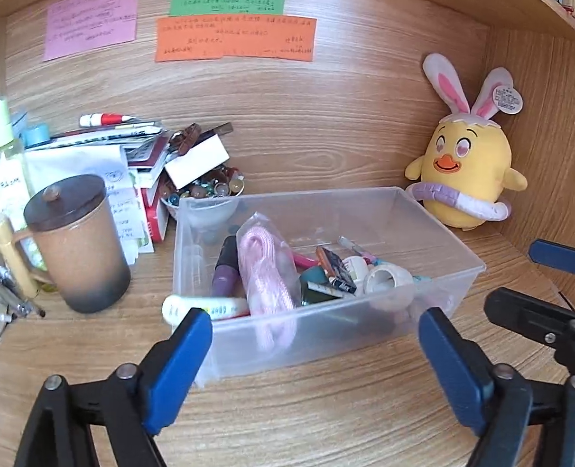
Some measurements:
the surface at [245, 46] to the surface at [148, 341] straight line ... 356 millimetres
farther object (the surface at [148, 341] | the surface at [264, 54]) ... the surface at [264, 54]
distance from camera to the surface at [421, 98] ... 406 millimetres
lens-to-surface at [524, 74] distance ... 292 millimetres
